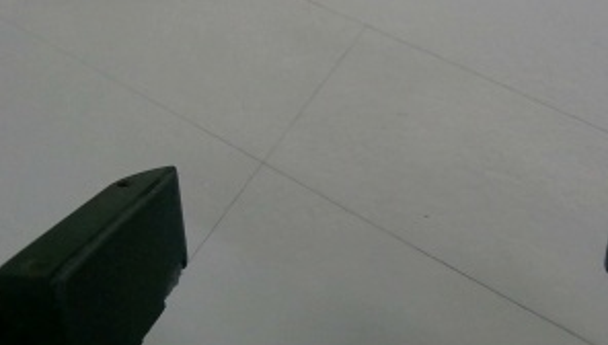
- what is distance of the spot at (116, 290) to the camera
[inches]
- 2.9 in.
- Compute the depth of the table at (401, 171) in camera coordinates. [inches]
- 7.6 in.
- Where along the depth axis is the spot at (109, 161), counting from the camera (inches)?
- 8.2 in.
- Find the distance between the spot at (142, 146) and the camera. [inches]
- 8.3 in.
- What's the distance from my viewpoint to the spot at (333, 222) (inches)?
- 7.3 in.
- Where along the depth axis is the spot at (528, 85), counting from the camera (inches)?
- 8.0 in.
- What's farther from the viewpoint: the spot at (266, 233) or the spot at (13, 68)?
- The spot at (13, 68).
